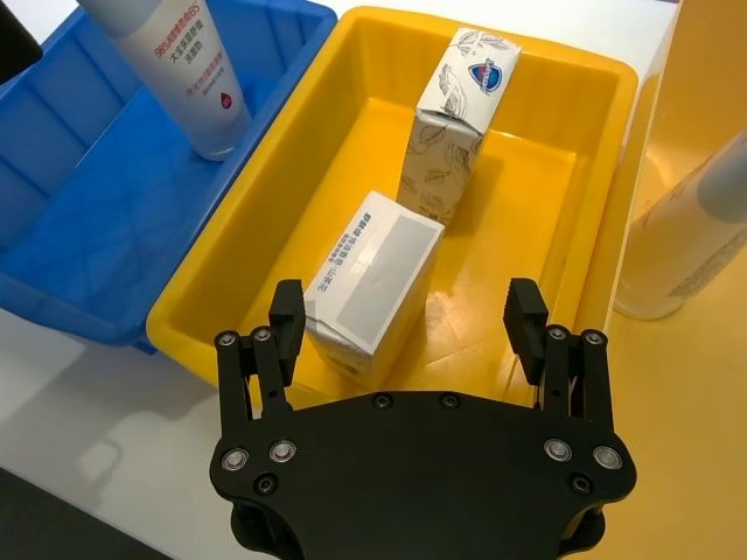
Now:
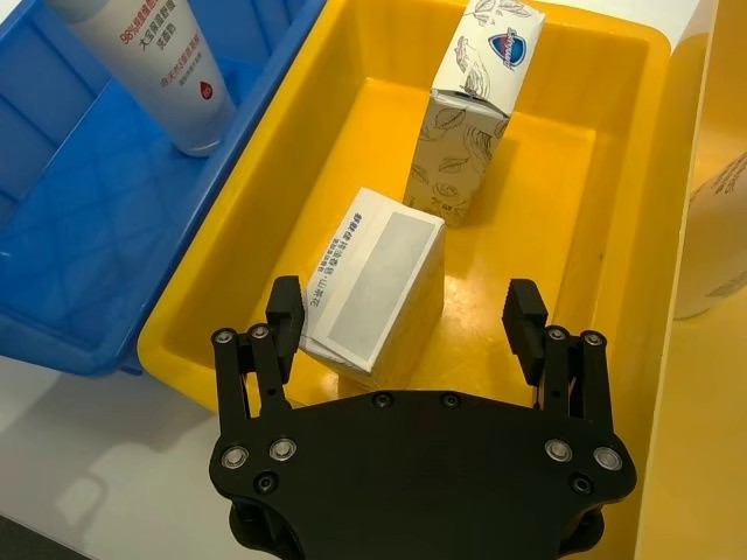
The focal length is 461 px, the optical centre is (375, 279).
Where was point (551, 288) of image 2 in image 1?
hidden
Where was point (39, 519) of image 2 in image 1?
[60, 477]
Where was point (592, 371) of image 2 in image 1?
on the gripper
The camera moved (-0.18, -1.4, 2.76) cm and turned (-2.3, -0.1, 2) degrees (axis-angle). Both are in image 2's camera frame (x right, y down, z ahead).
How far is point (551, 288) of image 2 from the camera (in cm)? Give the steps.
In image 1: hidden, so can't triangulate
Depth by eye ≈ 24.5 cm
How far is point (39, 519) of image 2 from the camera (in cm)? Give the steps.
In image 1: (60, 477)
Lens distortion: small
Corrected for the turn = (60, 477) rotated by (2.3, 0.1, -2) degrees = (73, 466)
Disparity in y = 466 - 519 = -53 px
Pixels from centre = 466 - 279 = 187 px
Depth = (focal length * move down - pixels from centre * move ahead) / disparity = (461 * (-1.4) - 187 * 2.76) / (-53) = (-645.4 - 516.12) / (-53) = -1161.52 / (-53) = 21.9 cm
